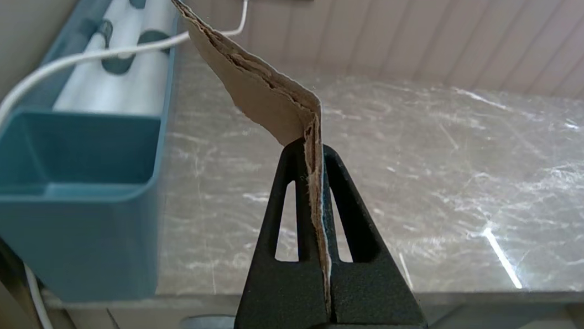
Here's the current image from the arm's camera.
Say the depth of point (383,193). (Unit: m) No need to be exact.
about 0.56 meters

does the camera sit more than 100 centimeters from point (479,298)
nope

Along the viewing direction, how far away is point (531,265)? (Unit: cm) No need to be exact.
about 52 centimeters

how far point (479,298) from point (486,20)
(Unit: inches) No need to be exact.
about 23 inches

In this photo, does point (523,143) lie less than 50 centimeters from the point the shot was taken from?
nope

